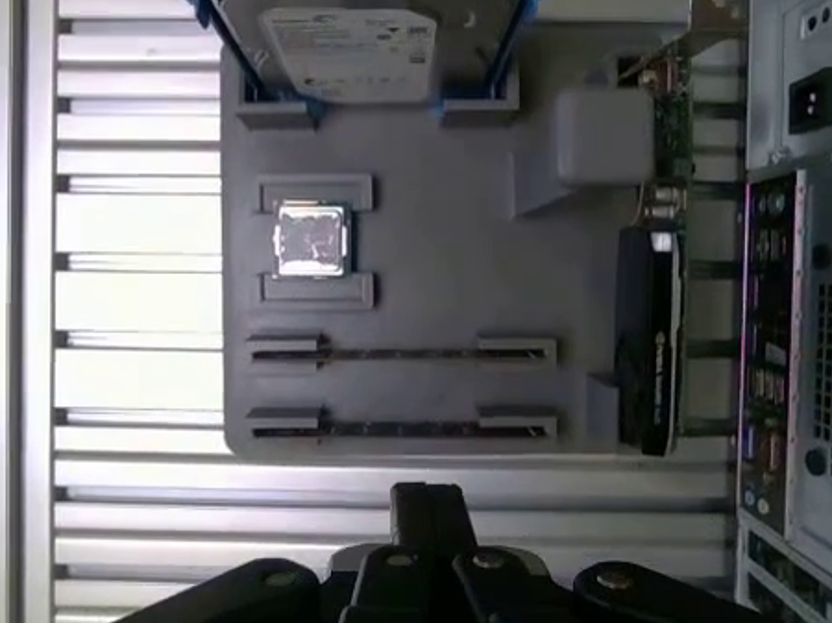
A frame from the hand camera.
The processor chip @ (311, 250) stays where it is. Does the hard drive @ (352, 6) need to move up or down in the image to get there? down
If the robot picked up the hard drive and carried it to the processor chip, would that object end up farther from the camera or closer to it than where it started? farther
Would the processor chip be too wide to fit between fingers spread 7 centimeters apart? no
